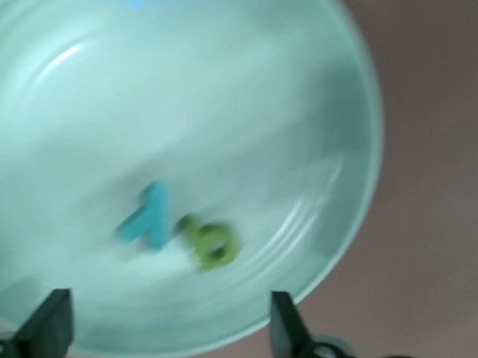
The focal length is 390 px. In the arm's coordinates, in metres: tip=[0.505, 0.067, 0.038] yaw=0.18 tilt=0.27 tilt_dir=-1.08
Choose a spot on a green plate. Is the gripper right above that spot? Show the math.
Green plate: at (78, 72)
Spot straight below the gripper: (171, 253)
Offset right in the picture ≈ -0.034 m
Offset up in the picture ≈ 0.094 m
Picture right, in the arm's axes = (cos(yaw), sin(yaw)) = (cos(0.18), sin(0.18)) = (0.984, 0.179)
Picture up, in the arm's axes = (-sin(yaw), cos(yaw)) = (-0.179, 0.984)
Move = offset right × picture right + offset up × picture up = -0.034 × (0.984, 0.179) + 0.094 × (-0.179, 0.984) = (-0.050, 0.086) m
Goal = tip + move = (0.505, 0.067) + (-0.050, 0.086) = (0.455, 0.153) m
Distance to move = √((-0.050)² + 0.086²) = 0.099 m
Lined up (within 0.02 m)? 0.099 ≥ 0.02, so no
